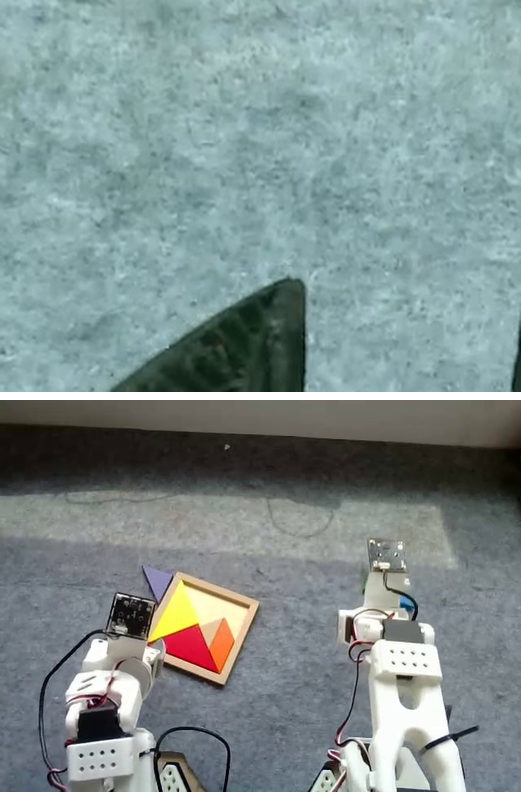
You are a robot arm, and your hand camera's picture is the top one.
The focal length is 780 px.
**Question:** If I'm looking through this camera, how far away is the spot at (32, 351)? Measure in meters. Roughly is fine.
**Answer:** 0.18 m

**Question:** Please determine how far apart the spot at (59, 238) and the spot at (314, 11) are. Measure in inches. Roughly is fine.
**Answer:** 3 in

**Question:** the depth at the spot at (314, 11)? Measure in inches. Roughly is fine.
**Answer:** 7 in

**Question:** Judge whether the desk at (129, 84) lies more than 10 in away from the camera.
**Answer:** No

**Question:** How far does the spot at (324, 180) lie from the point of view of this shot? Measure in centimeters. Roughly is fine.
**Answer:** 17 cm

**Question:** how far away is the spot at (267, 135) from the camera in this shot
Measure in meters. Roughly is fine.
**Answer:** 0.17 m

